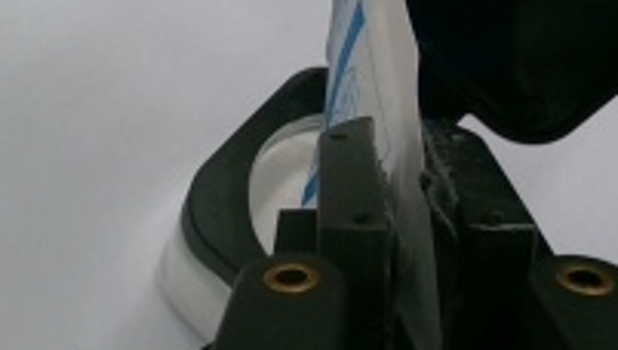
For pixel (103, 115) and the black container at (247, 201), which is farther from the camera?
Pixel (103, 115) is further.
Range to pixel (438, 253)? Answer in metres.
It's roughly 0.088 metres from the lens.
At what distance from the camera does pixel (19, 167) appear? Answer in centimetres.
The camera is 24.8 centimetres from pixel (19, 167).
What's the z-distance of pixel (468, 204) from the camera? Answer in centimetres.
That's 8.6 centimetres.
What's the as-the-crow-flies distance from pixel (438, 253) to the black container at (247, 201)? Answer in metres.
I get 0.100 metres.
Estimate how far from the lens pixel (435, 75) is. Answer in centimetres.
It's 20.6 centimetres away.
